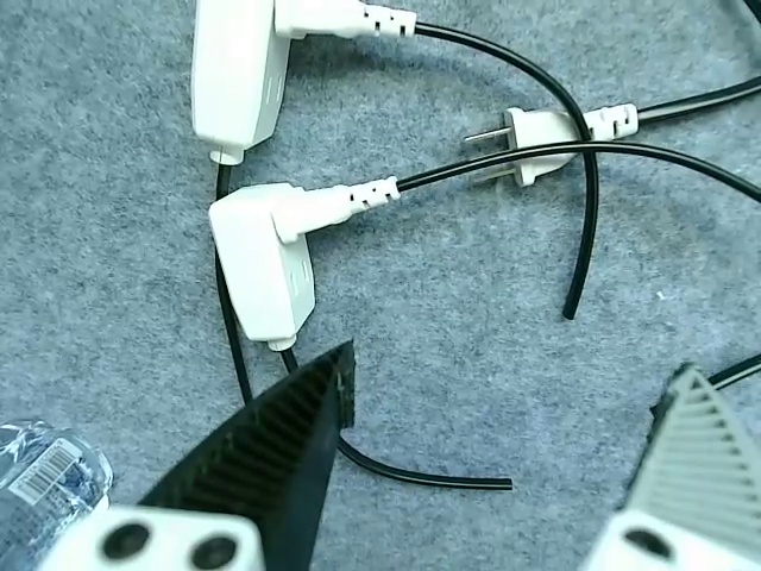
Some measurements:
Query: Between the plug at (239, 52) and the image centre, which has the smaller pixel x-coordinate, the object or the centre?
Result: the object
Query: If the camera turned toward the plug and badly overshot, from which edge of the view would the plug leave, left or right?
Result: right
